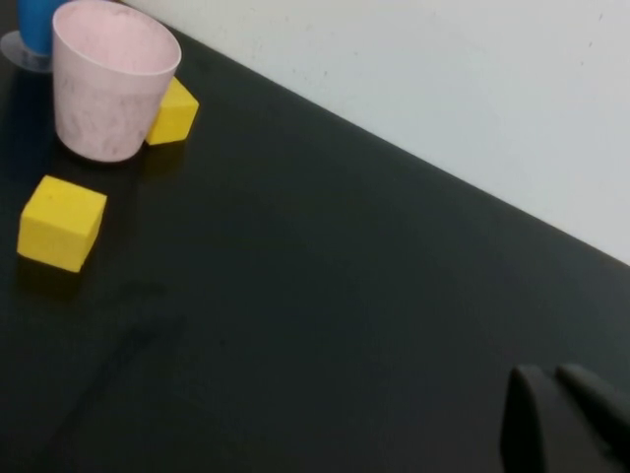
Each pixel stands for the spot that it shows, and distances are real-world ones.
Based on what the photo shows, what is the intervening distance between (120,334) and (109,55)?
22.6cm

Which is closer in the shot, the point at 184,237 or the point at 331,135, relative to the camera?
the point at 184,237

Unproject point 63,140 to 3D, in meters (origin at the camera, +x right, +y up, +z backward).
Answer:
(-0.181, 0.077, -0.445)

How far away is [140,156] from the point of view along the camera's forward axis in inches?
18.61

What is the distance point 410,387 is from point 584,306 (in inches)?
10.44

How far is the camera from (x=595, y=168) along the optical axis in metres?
0.63

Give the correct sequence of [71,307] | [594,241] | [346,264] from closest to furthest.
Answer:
[71,307] < [346,264] < [594,241]

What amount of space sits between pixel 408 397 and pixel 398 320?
6.8 centimetres

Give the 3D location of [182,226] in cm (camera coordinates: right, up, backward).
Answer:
(-9.2, 1.3, -44.0)

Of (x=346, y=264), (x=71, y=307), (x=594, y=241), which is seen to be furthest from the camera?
(x=594, y=241)

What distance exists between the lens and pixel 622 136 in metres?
0.60

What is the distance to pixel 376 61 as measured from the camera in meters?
0.60

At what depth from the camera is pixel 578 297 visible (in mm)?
606

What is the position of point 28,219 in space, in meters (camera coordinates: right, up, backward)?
(-0.160, 0.014, -0.344)

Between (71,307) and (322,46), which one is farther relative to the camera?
(322,46)

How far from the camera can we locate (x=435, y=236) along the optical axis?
57.3cm

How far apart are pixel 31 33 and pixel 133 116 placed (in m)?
0.13

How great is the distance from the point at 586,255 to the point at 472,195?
147 mm

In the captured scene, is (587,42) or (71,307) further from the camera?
(587,42)

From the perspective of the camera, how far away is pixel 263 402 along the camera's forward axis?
37.1 cm

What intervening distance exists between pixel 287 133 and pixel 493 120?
0.707ft

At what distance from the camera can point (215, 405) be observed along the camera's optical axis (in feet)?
1.17

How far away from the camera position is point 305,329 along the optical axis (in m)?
0.42
